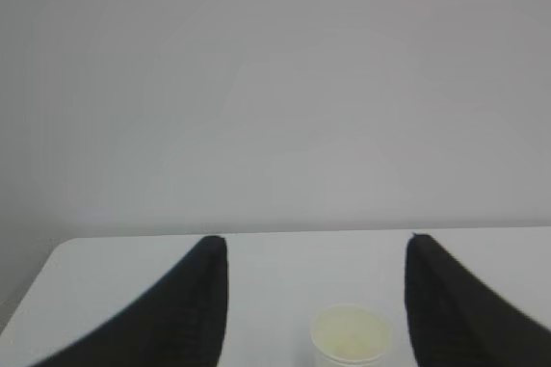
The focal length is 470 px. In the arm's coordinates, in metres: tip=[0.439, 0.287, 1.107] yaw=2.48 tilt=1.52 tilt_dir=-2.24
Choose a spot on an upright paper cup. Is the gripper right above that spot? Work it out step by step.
Upright paper cup: pixel (352, 347)
Where the gripper would land: below the picture
Offset right in the picture ≈ 0.064 m
Offset up in the picture ≈ 0.254 m
Picture right, in the arm's axes = (cos(yaw), sin(yaw)) = (cos(2.48), sin(2.48)) = (-0.789, 0.614)
Picture up, in the arm's axes = (-sin(yaw), cos(yaw)) = (-0.614, -0.789)
Move = offset right · picture right + offset up · picture up = 0.064 · (-0.789, 0.614) + 0.254 · (-0.614, -0.789) = (-0.206, -0.161) m
Goal = tip + move = (0.439, 0.287) + (-0.206, -0.161) = (0.233, 0.126) m
Length of the move = √((-0.206)² + (-0.161)²) = 0.261 m
Lined up (within 0.02 m)? 0.261 ≥ 0.02, so no
